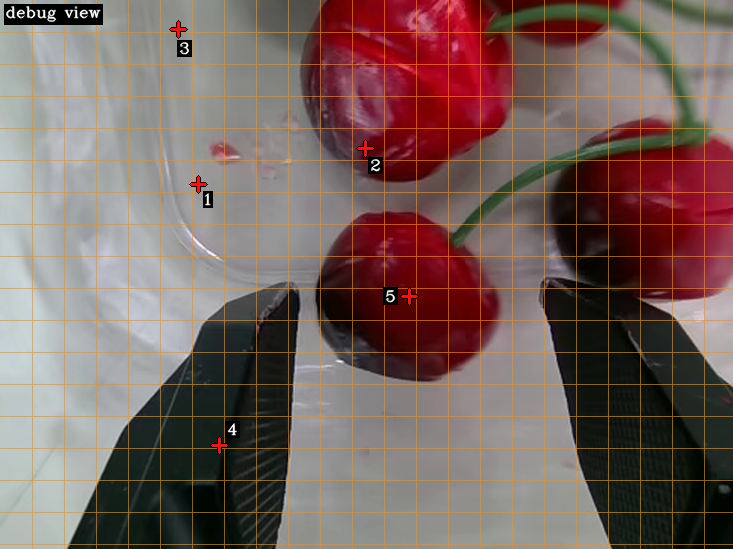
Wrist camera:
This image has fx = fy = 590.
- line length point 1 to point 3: 3 cm.
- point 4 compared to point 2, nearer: Point 4.
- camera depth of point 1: 11 cm.
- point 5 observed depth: 9 cm.
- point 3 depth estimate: 10 cm.
